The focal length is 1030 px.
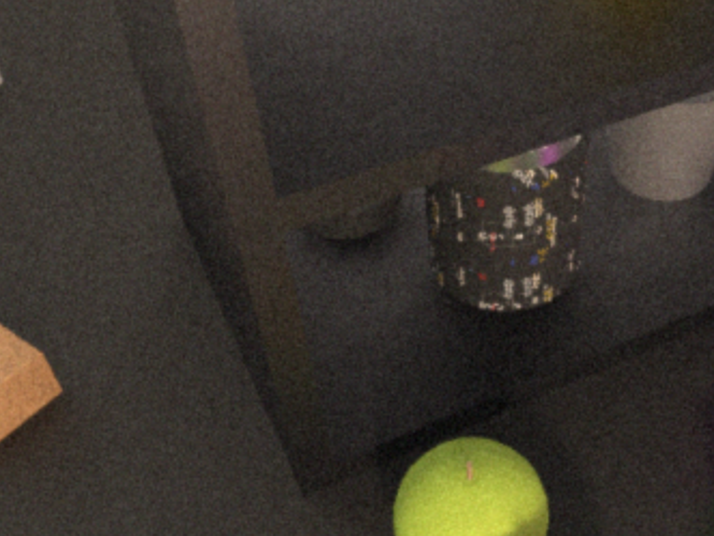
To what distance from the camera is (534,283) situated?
1.761 ft

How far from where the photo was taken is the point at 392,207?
61.1 centimetres

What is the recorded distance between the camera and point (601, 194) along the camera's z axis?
614 mm

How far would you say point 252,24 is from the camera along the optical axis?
45.9 cm

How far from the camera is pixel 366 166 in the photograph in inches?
15.25
